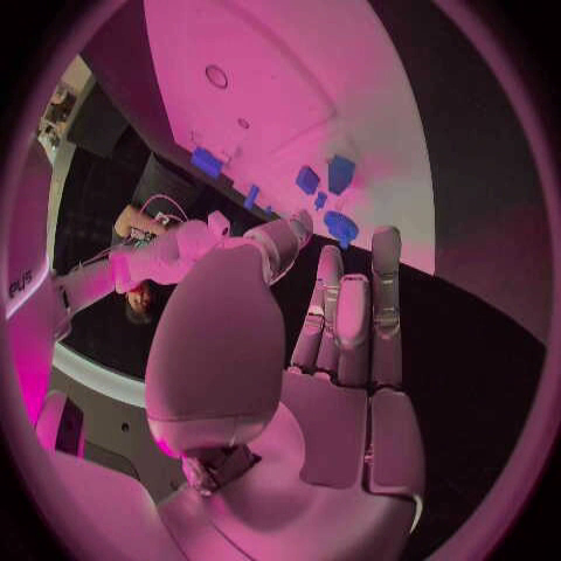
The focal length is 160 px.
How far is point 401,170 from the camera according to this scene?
88 millimetres

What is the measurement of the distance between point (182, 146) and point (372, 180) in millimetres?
377

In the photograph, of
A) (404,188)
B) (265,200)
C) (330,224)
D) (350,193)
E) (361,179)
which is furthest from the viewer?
(265,200)

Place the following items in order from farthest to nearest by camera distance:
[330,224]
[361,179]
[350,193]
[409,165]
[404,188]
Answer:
[330,224] → [350,193] → [361,179] → [404,188] → [409,165]

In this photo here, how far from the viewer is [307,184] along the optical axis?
150 millimetres

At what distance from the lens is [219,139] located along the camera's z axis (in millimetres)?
167

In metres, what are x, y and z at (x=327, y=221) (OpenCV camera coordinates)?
(0.071, -0.074, 0.231)

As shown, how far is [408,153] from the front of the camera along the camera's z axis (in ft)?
0.24

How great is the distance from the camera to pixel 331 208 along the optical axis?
8.39 inches

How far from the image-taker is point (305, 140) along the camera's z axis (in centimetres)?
12.0

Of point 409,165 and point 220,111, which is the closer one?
point 409,165

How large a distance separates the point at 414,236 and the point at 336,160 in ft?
0.38

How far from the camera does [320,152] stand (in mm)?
123

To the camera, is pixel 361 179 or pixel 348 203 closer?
pixel 361 179

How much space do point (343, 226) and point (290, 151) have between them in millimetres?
115

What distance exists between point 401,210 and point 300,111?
0.389 feet

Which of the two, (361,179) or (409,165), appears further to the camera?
(361,179)

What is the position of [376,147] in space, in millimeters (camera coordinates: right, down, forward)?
(69, -78, 86)

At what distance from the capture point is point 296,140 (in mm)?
125

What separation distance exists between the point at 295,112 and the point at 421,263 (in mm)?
219

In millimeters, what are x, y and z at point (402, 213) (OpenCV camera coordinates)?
(121, -55, 125)

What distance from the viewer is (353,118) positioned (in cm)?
7.7

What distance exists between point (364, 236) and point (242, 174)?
22.4cm
